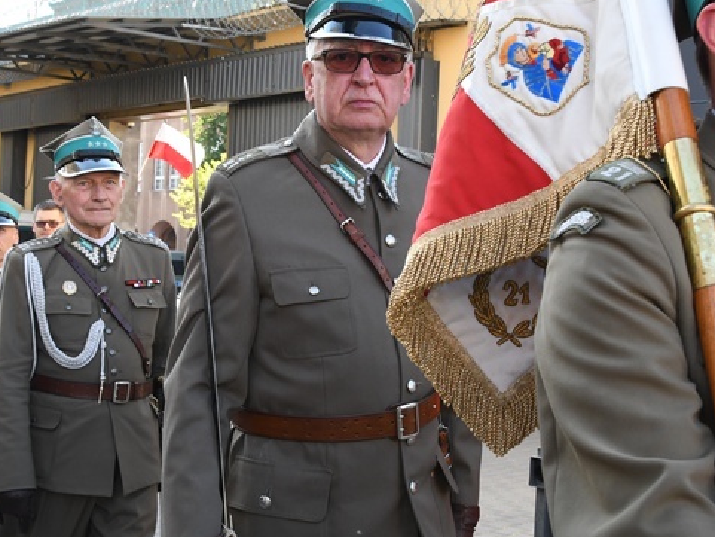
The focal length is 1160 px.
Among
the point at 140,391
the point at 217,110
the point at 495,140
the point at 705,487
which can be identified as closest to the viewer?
the point at 705,487

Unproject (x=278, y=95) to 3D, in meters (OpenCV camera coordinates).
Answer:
(-1.08, -2.37, 15.87)

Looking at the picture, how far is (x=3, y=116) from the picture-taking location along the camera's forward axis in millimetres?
22863

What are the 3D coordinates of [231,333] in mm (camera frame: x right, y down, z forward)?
(-330, 171, 3023)

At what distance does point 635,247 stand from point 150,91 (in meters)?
17.7

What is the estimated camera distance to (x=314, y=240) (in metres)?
3.15

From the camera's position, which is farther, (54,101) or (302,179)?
(54,101)

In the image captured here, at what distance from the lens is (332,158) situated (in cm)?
329

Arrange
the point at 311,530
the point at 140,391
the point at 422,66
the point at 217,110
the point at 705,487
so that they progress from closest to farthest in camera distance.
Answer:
the point at 705,487 < the point at 311,530 < the point at 140,391 < the point at 422,66 < the point at 217,110

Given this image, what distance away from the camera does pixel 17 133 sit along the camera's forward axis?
22.7 m

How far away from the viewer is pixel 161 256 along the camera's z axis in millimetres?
5249

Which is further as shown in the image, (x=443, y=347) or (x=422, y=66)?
(x=422, y=66)

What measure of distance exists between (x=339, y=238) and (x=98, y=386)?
6.37 ft

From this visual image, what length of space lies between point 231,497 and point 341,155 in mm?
996

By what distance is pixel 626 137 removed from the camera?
2.00 meters

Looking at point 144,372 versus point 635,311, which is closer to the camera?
point 635,311

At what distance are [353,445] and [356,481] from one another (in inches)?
3.6

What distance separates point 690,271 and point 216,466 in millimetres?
1569

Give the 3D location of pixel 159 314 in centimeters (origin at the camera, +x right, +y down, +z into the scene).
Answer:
(-87, 20, 511)

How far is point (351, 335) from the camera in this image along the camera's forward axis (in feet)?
10.1

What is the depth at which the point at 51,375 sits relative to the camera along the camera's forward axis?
4737mm

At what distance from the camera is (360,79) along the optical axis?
10.6 feet

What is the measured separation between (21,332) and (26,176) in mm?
18788
